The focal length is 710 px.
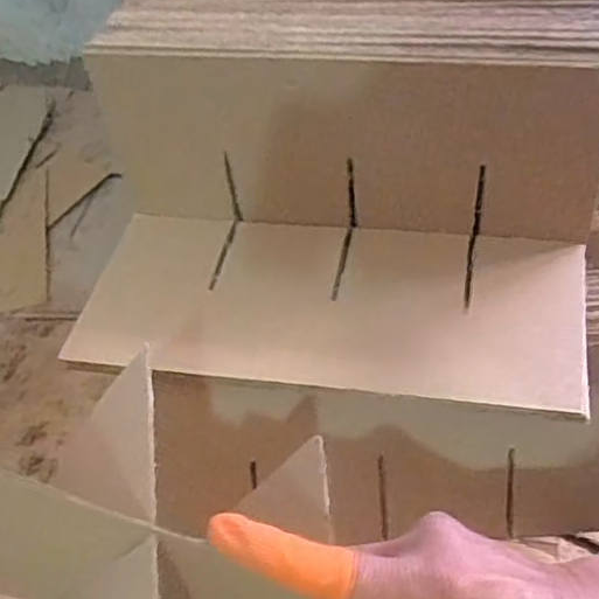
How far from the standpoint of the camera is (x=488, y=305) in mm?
437

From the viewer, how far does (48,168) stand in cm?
78.0

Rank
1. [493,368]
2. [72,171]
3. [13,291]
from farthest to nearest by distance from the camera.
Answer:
[72,171]
[13,291]
[493,368]

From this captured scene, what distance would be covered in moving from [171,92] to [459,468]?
0.303 metres

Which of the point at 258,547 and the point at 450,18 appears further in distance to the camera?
the point at 450,18

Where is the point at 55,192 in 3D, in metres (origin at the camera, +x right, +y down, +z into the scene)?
(-0.247, -0.106, 0.755)

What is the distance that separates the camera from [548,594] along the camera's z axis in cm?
26.3

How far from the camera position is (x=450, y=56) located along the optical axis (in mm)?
407

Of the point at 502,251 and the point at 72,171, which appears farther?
the point at 72,171

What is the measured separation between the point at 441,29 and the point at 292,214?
150mm

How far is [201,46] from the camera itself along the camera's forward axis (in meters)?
0.443

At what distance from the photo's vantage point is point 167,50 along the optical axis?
44.8 cm

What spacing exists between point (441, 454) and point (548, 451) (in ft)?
0.224

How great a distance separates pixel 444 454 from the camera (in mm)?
449

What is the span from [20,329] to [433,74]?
0.430m

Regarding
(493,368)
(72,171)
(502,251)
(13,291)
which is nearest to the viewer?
(493,368)

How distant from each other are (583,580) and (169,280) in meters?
0.323

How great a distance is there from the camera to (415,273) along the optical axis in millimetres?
468

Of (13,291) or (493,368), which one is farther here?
(13,291)

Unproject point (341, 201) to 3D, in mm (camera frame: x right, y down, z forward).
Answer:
(29, -64, 485)

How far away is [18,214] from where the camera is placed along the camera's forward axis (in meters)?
0.733

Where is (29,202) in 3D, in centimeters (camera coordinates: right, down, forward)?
(-26.9, -9.4, 74.4)

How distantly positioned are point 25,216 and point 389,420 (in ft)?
1.529
